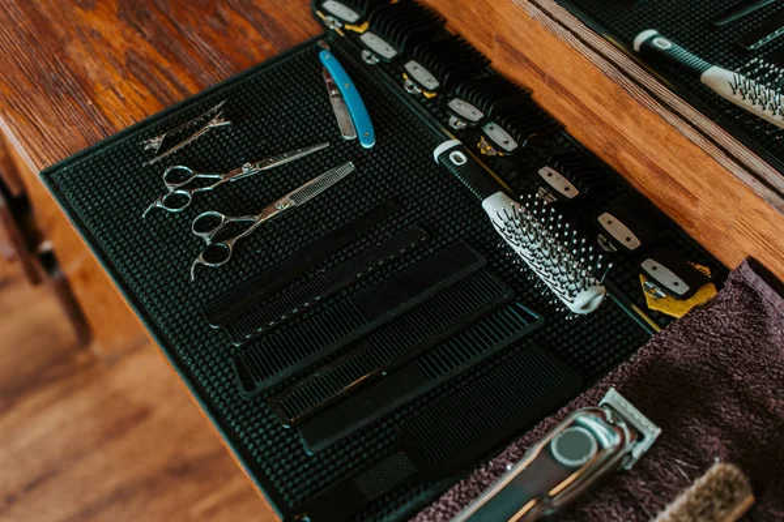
Distance of the fine tooth comb near column 352, row 317 from the lens? No need to be exact. Tell me briefly.

830 millimeters or so.

How do the hair cutting scissors near column 190, row 175 and the surface at column 676, row 369 compare, which is closer to the camera? Tell me briefly.

Closer: the surface at column 676, row 369

What's the camera depth reading for the surface at column 746, row 97? No need to be exact. Answer in a sentence.

It's roughly 884 millimeters from the lens.

how far away is the vent brush near column 533, row 234 from the hair cutting scissors near column 190, row 175
No need to be exact. Answer in a sentence.

I get 234 millimeters.

distance from camera to the surface at column 765, row 290? No need to be exact. Tell me briefly.

798 millimeters or so.

dist the fine tooth comb near column 352, row 317 to the surface at column 746, row 97? No need to be exact. Tell me briefly.

Around 297 millimeters.

Quick check: how far is the surface at column 765, row 290 from the surface at column 670, row 380? No need to be exact. Tell me briefly.

Roughly 81 millimeters in a straight line.

